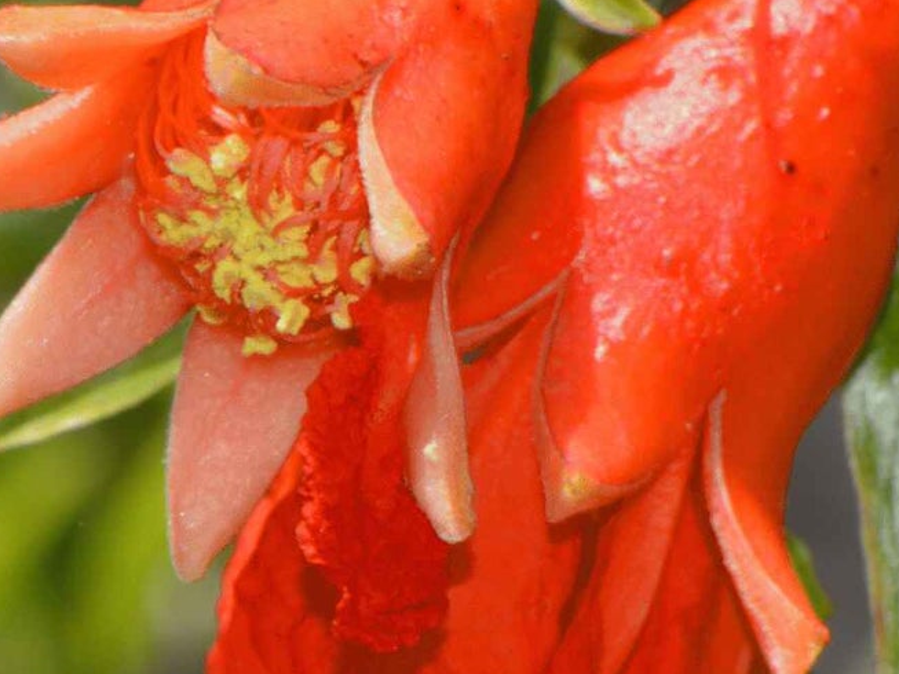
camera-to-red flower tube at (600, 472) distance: 16 cm
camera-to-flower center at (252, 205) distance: 16 cm
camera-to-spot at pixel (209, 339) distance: 17 cm
